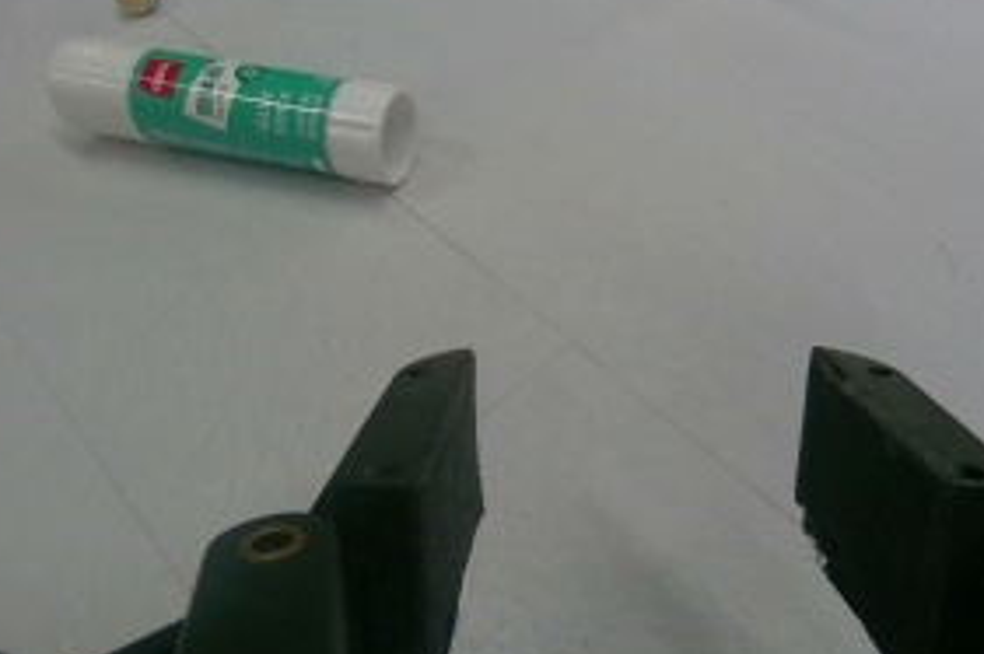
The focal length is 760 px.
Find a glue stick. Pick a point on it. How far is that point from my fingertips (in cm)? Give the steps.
Where the fingertips would meet: pixel (633, 410), depth ≈ 11.2 cm
Glue stick: pixel (183, 99), depth ≈ 19.4 cm
Forward = object depth − fingertip depth = 19.4 − 11.2 = 8.2 cm
Right of the fingertips ≈ -10.8 cm
Down from the fingertips ≈ -7.5 cm
Total distance = √(forward² + right² + down²) = √(8.2² + (-10.8)² + (-7.5)²) = 15.5 cm
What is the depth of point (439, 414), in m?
0.086
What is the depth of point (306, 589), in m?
0.062
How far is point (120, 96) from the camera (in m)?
0.197
